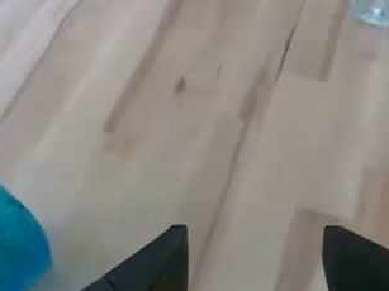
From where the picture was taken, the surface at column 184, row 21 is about 429 mm away.
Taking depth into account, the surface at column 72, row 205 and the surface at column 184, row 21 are 220 mm apart.
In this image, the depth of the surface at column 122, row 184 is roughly 331 mm.
